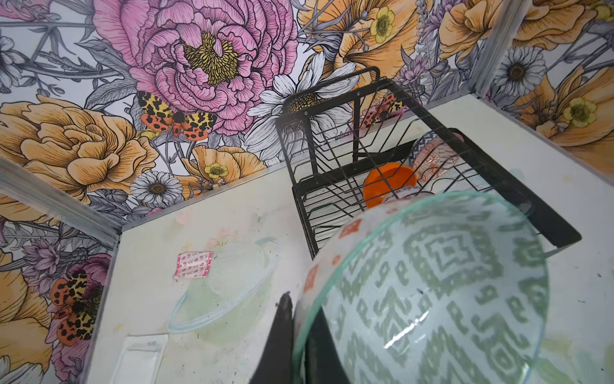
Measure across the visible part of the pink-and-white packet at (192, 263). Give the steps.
Physical span: about 5.6 cm
Edges: (192, 252), (192, 277)
Apparent span = 277 - 252 = 25 px
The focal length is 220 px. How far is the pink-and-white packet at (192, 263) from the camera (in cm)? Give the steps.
Distance = focal length * physical span / apparent span = 220 * 5.6 / 25 = 49.3 cm
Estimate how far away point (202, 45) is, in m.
0.414
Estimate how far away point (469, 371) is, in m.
0.110
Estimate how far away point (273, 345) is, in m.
0.066
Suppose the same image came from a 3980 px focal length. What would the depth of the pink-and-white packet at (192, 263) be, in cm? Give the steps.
Distance = focal length * physical span / apparent span = 3980 * 5.6 / 25 = 891.5 cm
